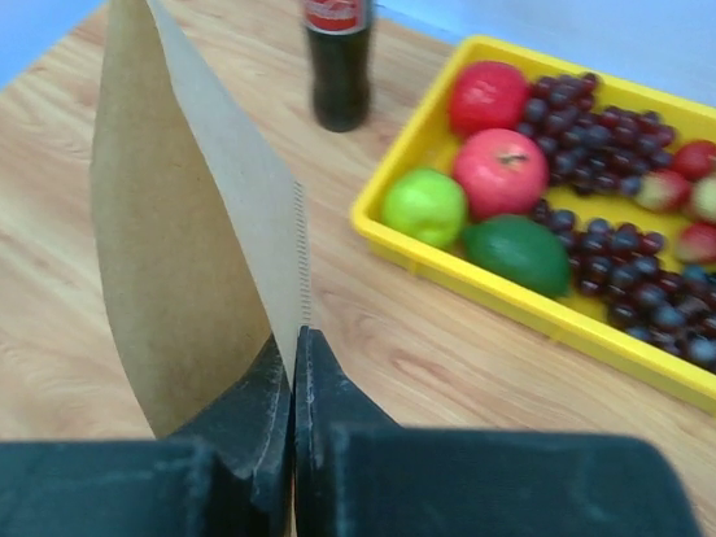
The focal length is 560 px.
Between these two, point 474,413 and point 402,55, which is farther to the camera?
point 402,55

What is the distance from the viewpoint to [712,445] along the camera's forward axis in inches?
17.23

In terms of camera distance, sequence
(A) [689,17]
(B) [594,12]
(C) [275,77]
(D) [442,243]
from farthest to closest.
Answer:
1. (C) [275,77]
2. (B) [594,12]
3. (A) [689,17]
4. (D) [442,243]

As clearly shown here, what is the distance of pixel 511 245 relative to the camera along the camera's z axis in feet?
1.454

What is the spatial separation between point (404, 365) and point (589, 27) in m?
0.371

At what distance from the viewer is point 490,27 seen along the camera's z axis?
619 millimetres

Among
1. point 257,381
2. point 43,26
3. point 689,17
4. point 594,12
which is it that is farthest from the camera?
point 43,26

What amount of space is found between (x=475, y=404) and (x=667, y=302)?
159mm

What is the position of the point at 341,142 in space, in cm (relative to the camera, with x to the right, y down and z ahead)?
(-1.8, -12.9, 57.2)

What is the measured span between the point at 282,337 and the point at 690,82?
1.864 ft

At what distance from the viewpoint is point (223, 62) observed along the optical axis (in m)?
0.626

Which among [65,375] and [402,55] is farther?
[402,55]

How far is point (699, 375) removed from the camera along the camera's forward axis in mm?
398

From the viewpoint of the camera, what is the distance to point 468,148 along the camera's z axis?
485 mm

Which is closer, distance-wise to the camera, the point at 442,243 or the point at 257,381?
the point at 257,381

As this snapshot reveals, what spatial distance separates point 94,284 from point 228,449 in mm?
482

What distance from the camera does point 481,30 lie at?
0.627 m

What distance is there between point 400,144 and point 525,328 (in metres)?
0.188

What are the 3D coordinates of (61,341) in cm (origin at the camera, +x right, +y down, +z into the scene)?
(-26.4, 6.6, 46.9)

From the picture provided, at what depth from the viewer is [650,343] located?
43.5 centimetres

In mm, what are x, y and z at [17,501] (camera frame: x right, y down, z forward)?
(-20, 13, 30)

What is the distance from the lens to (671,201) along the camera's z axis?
1.650 feet

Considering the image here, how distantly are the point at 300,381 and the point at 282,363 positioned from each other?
0.011 metres
